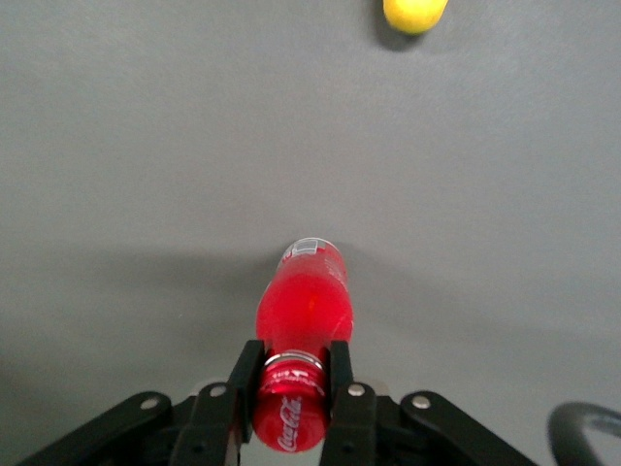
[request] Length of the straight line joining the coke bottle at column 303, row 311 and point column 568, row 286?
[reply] ~28.7 cm
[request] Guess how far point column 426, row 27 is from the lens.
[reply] ~26.1 cm
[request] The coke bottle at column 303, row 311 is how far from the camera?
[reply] ~16.9 cm
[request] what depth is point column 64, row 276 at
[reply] ~34.3 cm
